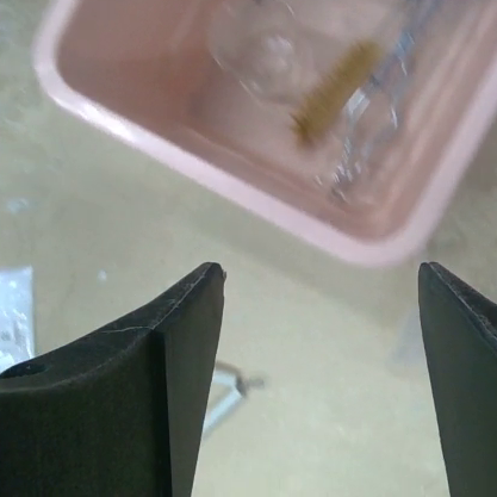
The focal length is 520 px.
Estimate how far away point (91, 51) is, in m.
0.271
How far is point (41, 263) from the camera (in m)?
0.401
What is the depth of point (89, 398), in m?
0.065
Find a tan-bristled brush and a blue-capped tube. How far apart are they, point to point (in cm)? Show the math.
Tan-bristled brush: pixel (325, 107), depth ≈ 37.9 cm
Blue-capped tube: pixel (412, 28), depth ≈ 37.6 cm
Gap across the image ≈ 8.6 cm
Depth gap = 37.9 - 37.6 = 0.3 cm
Distance = sqrt(gap across the image^2 + depth gap^2) = sqrt(8.6^2 + 0.3^2) = 8.6 cm
